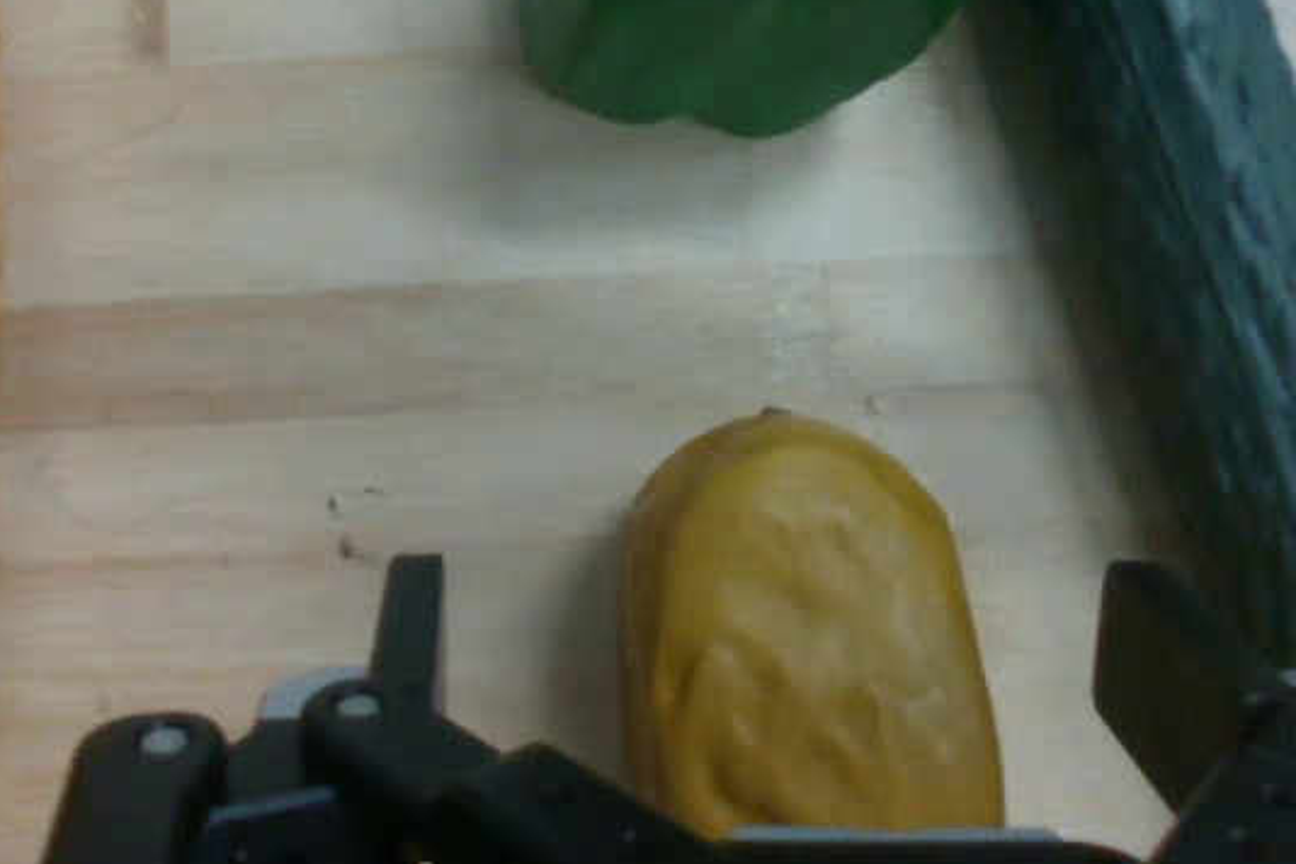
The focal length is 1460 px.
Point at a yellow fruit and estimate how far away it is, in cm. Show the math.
Pixel: (802, 666)
Endpoints: (623, 628), (970, 615)
Apparent size = sqrt((970 - 623)^2 + (628 - 615)^2) = 347 px
Physical size ≈ 4.9 cm
Depth = focal length * physical size / apparent size = 1460 * 4.9 / 347 = 20.6 cm
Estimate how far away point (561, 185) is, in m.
0.271
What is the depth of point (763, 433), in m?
0.220
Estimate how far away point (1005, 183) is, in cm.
26.3
